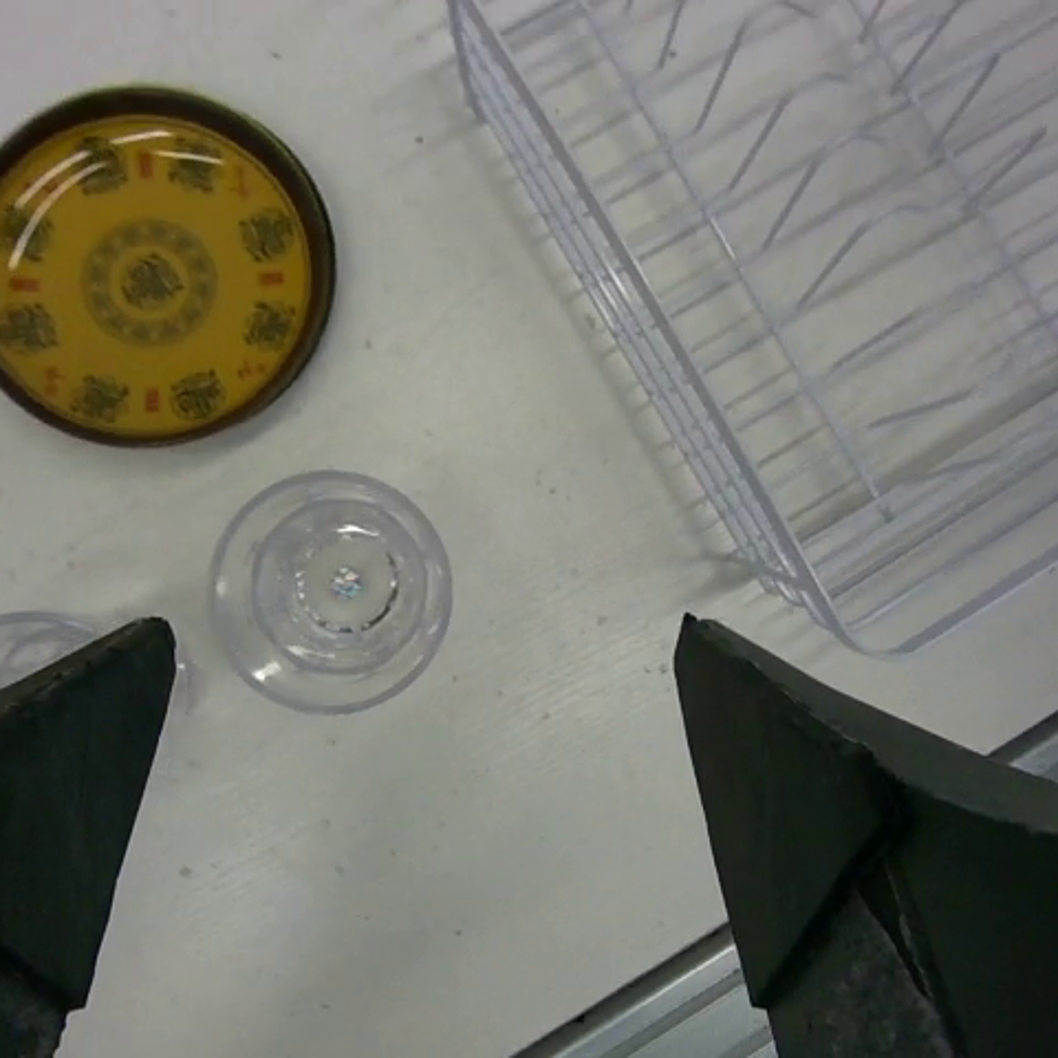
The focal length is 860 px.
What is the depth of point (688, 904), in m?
0.390
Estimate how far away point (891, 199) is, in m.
0.401
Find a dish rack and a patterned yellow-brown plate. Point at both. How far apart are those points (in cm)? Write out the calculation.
Dish rack: at (854, 225), depth ≈ 40.0 cm
Patterned yellow-brown plate: at (144, 241), depth ≈ 36.4 cm
Offset in the image plane ≈ 32.0 cm
Depth offset = 40.0 - 36.4 = 3.6 cm
Total distance = √(offset in the image plane² + depth offset²) = √(32.0² + 3.6²) = 32.2 cm
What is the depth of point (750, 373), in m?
0.396
